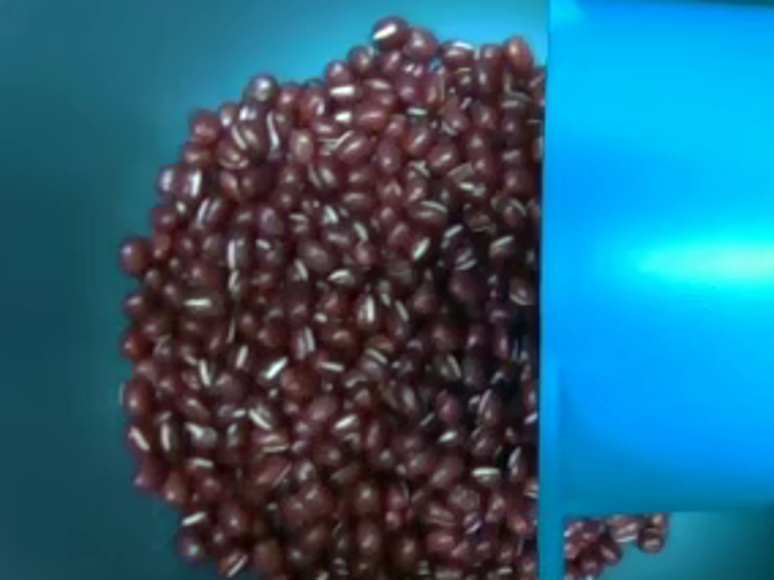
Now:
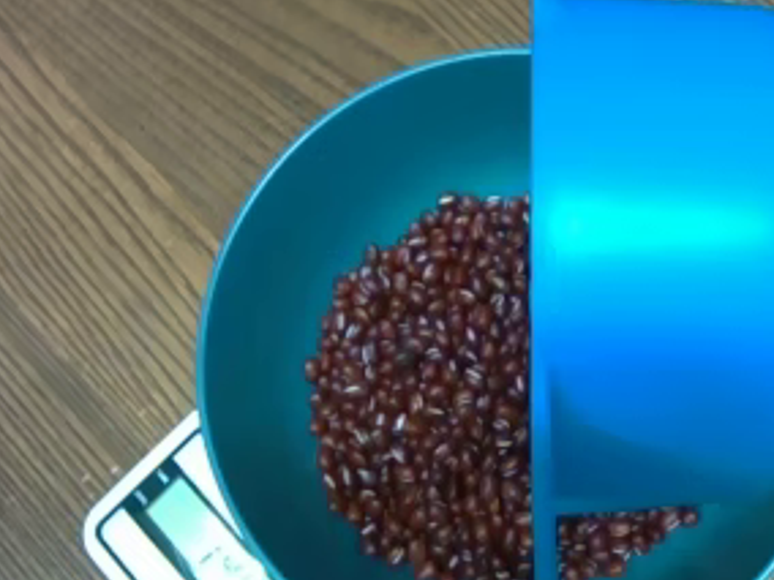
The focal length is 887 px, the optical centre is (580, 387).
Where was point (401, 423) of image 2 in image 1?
[276, 371]
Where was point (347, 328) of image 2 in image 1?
[203, 199]
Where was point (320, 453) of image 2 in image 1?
[130, 389]
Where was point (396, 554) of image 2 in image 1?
[234, 560]
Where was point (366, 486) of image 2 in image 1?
[200, 451]
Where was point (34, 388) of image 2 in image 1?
out of view
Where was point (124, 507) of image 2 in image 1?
out of view
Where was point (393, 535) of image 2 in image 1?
[233, 531]
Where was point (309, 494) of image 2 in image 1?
[102, 451]
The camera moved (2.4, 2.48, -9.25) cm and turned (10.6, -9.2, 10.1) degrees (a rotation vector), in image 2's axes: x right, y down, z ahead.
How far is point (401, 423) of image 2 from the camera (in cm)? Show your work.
Match in image 1: (276, 371)
Lens distortion: small
Corrected for the turn = (276, 371) rotated by (-10.6, 9.2, -10.1) degrees = (440, 574)
Parallax in y = 574 - 423 = 151 px
Pixels from centre = 574 - 387 = 187 px
Depth = (focal length * move down - pixels from centre * move ahead) / parallax = (887 * 2.48 - 187 * (-9.25)) / 151 = (2199.76 - (-1729.75)) / 151 = 3929.51 / 151 = 26.0 cm
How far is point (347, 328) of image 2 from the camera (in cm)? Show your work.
Match in image 1: (203, 199)
Lens distortion: small
Corrected for the turn = (203, 199) rotated by (-10.6, 9.2, -10.1) degrees = (355, 423)
Parallax in y = 423 - 328 = 95 px
Pixels from centre = 423 - 387 = 36 px
Depth = (focal length * move down - pixels from centre * move ahead) / parallax = (887 * 2.48 - 36 * (-9.25)) / 95 = (2199.76 - (-333)) / 95 = 2532.76 / 95 = 26.7 cm
